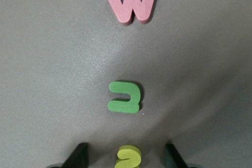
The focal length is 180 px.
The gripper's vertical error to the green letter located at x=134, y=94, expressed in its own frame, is 55mm up.
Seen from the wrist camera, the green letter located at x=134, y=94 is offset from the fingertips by 8mm to the right.
